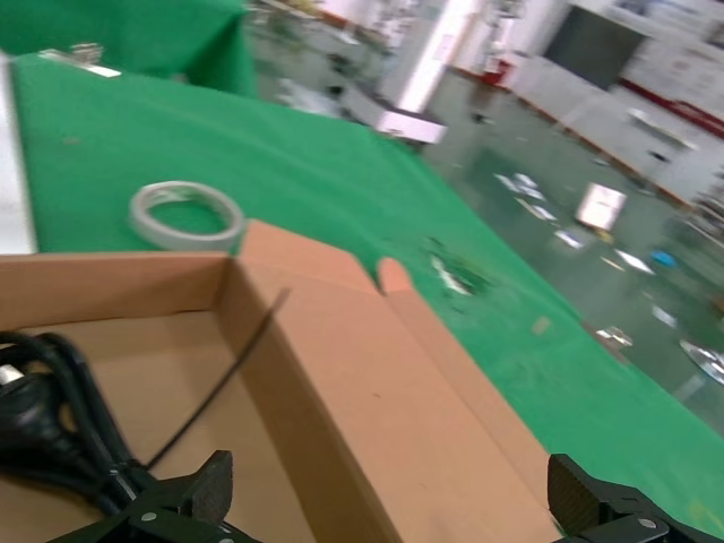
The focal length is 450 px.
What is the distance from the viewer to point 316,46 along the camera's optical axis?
4383 mm

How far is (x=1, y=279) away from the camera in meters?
0.23

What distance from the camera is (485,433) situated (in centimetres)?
34.8

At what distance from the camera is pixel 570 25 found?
14.385 feet

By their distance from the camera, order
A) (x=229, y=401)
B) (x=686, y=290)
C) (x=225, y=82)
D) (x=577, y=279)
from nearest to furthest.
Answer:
1. (x=229, y=401)
2. (x=225, y=82)
3. (x=577, y=279)
4. (x=686, y=290)

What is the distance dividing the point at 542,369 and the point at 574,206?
353.1 cm

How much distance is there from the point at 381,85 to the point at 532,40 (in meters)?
2.48

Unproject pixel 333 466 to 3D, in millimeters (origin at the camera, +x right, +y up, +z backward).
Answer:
(-16, -100, -230)

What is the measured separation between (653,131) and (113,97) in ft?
15.64

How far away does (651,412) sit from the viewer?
48.8 centimetres

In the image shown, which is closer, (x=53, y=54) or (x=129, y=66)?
(x=53, y=54)

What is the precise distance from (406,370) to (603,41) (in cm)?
505.0

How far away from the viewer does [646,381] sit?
0.54m

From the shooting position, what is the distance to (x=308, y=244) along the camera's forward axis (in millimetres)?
388

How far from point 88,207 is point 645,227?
4254 mm

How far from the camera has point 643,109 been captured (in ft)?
13.44

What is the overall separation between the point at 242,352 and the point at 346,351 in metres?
0.07

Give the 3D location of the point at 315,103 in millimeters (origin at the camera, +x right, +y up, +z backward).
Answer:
(-354, 1226, -3171)

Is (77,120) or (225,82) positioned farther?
(225,82)

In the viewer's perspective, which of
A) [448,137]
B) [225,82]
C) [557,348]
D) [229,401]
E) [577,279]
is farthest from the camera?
[448,137]

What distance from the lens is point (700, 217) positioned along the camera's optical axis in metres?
3.94

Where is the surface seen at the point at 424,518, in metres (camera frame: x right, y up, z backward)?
(0.030, -0.122, -0.220)

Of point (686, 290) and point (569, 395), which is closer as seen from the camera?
point (569, 395)
